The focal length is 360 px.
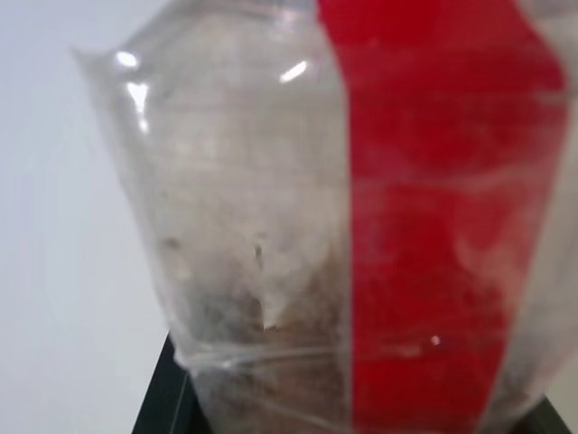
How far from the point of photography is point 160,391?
63mm
